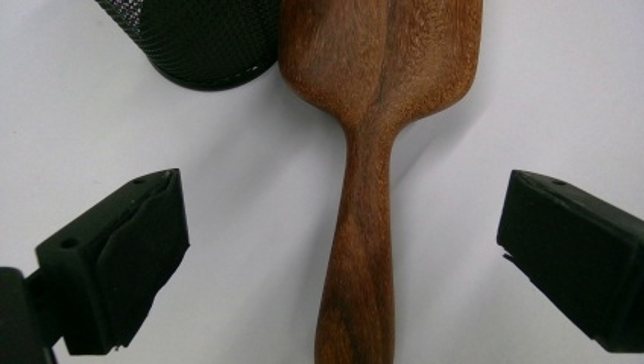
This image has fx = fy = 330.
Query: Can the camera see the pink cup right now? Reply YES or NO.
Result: NO
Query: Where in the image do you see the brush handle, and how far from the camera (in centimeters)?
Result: [362, 251], 12.5 cm
